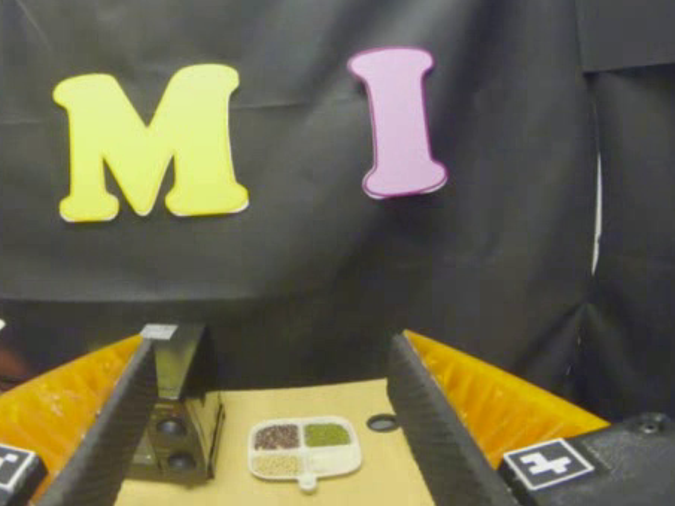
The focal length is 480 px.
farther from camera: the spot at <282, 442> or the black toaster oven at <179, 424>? The spot at <282, 442> is further away.
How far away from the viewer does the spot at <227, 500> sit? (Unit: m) The spot at <227, 500> sits about 0.544 m away.
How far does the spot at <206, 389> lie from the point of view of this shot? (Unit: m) Depth: 0.653 m.
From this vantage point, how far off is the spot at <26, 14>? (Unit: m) Roughly 0.672 m from the viewpoint.
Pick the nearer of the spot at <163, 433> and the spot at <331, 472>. The spot at <163, 433> is closer to the camera.
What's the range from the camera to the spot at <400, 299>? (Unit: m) The spot at <400, 299> sits about 0.930 m away.
